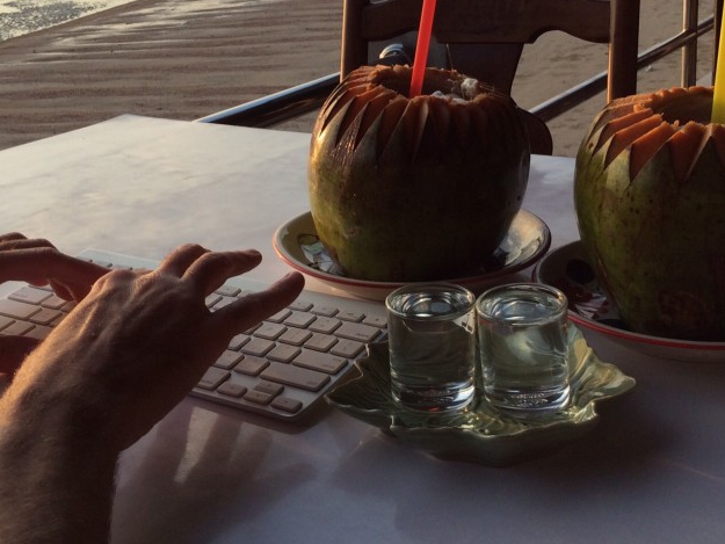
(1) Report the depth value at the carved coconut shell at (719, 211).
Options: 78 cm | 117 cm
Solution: 78 cm
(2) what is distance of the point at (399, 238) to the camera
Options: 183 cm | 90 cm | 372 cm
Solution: 90 cm
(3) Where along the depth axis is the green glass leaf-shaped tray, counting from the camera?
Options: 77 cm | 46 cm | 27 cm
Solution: 77 cm
